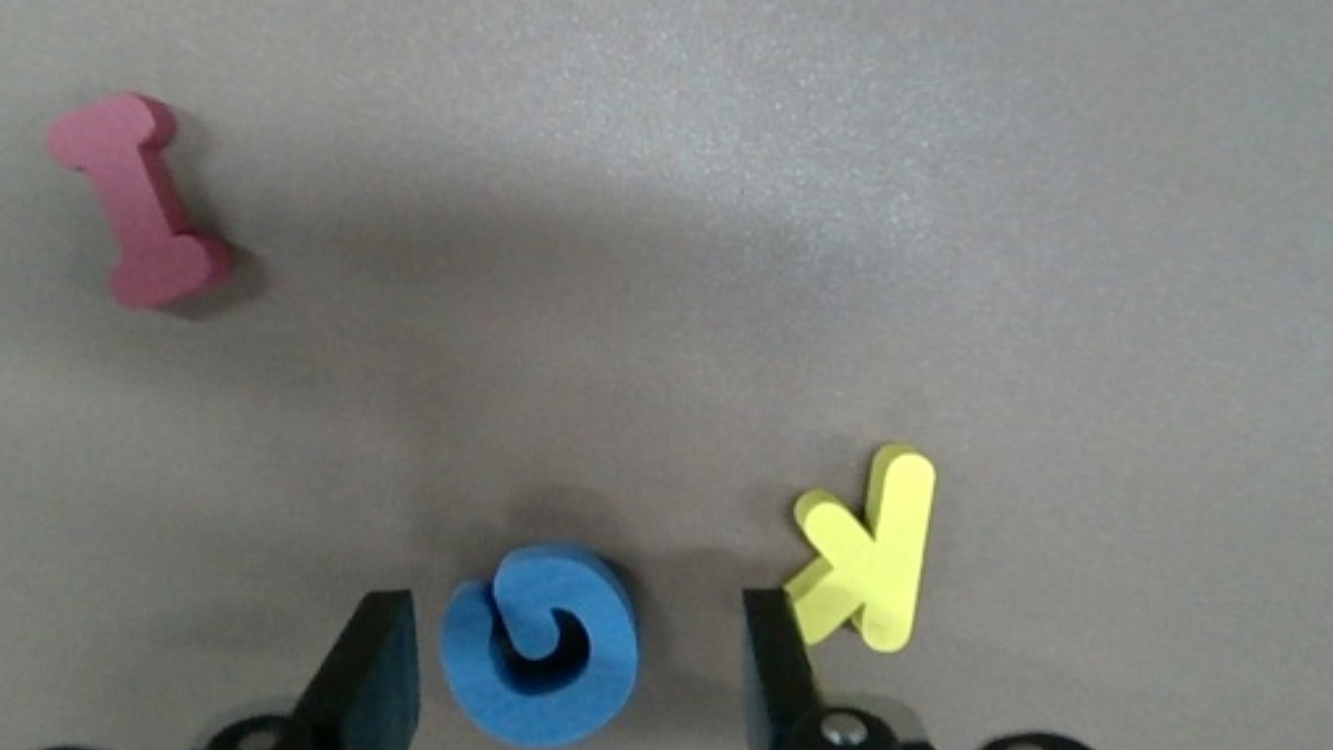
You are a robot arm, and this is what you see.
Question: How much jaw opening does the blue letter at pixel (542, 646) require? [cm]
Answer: The blue letter at pixel (542, 646) has a width of 3.2 cm.

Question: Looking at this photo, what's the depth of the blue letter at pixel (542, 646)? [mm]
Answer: The estimated depth of the blue letter at pixel (542, 646) from the camera is 160 mm.

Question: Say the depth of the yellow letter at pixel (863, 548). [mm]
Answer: The camera sees the yellow letter at pixel (863, 548) at a depth of 162 mm.

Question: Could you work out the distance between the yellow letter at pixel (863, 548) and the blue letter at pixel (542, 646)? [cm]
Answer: Measured in 3D, the distance from the yellow letter at pixel (863, 548) to the blue letter at pixel (542, 646) is 5.3 cm.

